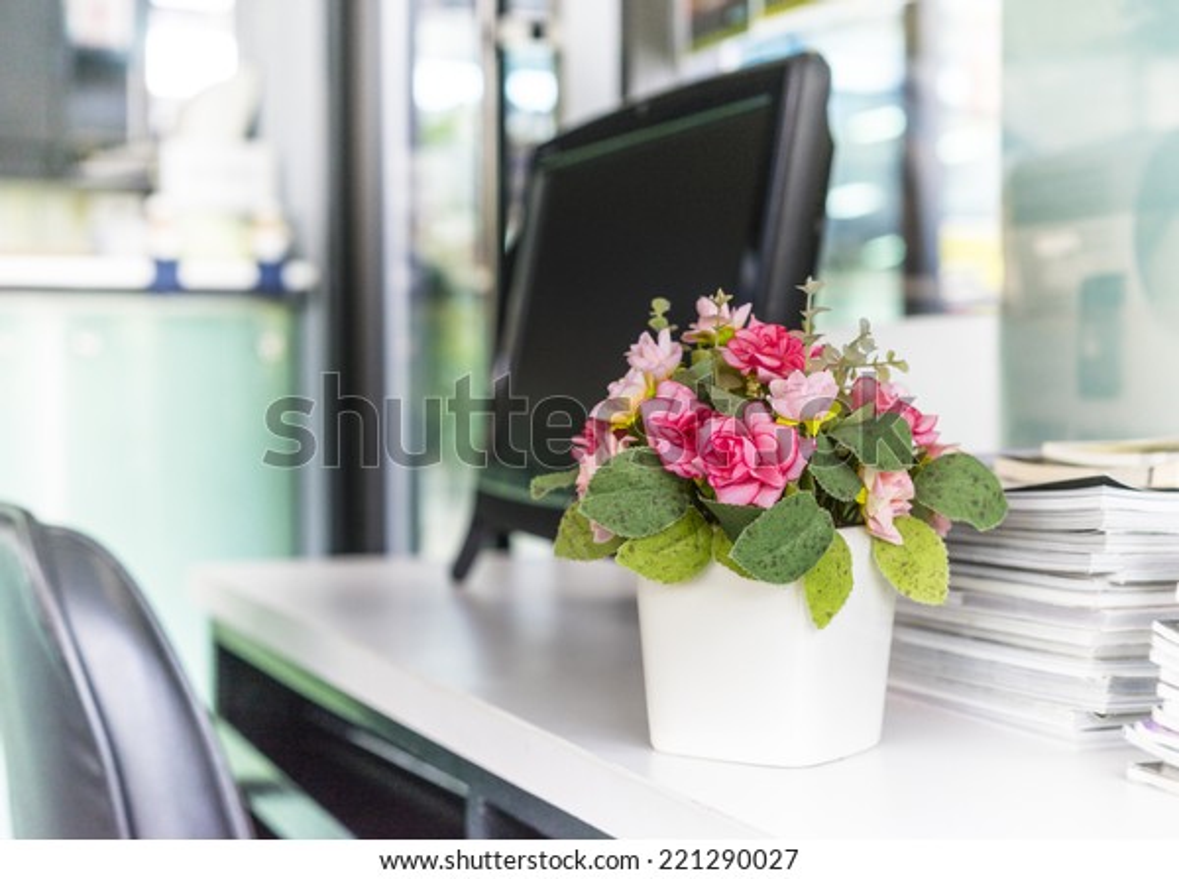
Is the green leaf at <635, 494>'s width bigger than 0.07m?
No.
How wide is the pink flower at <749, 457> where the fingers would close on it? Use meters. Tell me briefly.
0.049m, roughly.
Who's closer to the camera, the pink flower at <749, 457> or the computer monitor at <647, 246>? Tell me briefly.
Closer: the pink flower
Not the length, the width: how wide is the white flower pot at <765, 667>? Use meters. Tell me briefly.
Around 0.115m, I'd say.
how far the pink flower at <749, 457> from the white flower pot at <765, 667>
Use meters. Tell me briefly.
They're about 0.103m apart.
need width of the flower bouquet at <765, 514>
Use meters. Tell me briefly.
Around 0.211m, I'd say.
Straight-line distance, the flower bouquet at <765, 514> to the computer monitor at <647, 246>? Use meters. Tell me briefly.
Somewhere around 0.460m.
